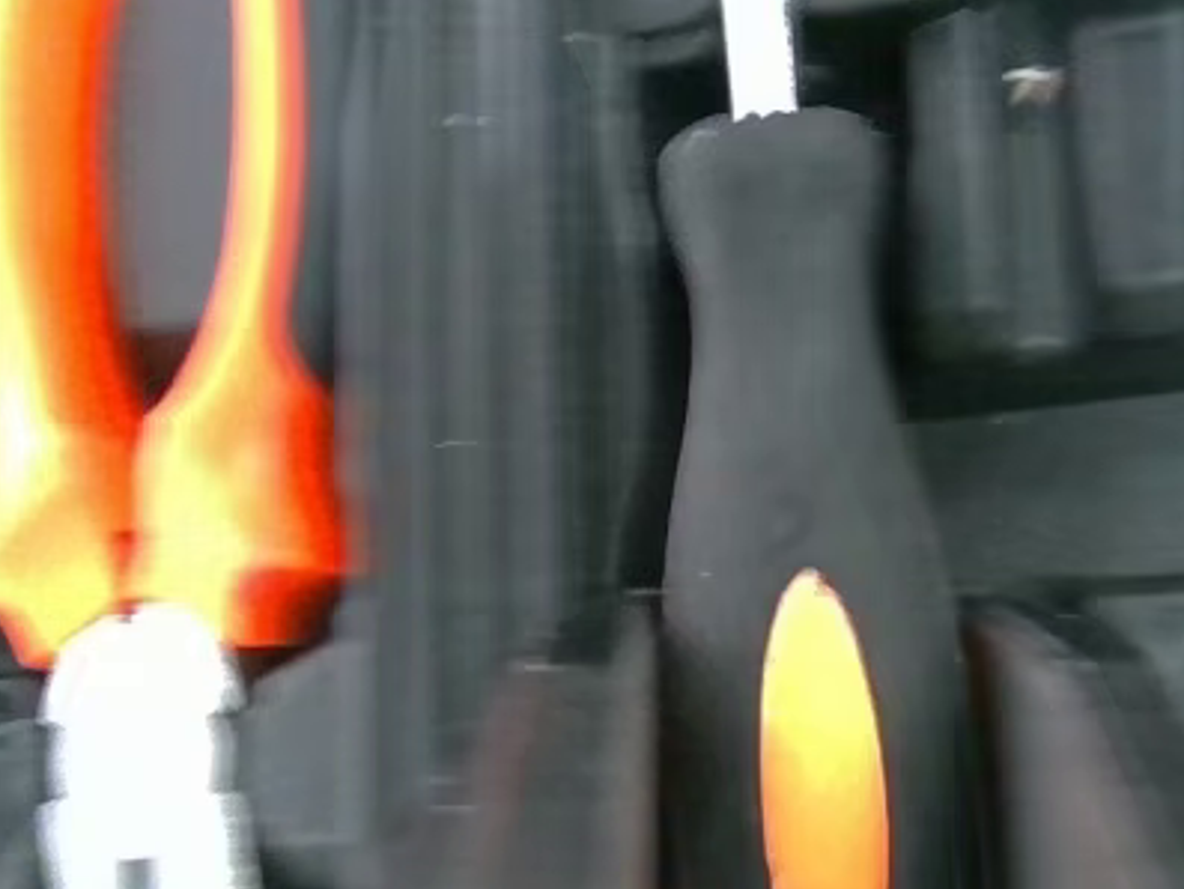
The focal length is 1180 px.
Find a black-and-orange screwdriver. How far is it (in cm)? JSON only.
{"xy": [821, 777], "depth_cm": 7.9}
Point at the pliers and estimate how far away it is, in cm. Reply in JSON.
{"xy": [132, 493], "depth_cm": 11.7}
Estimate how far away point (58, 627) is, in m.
0.116
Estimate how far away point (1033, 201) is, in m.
0.098
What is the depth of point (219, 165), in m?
0.122
